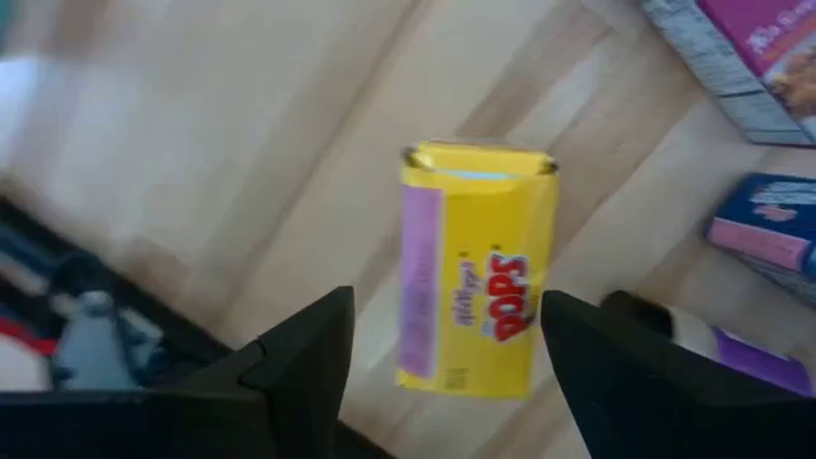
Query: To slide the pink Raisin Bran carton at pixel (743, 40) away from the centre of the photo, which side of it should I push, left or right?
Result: Left
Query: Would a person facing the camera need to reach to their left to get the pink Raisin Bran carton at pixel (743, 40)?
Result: Yes
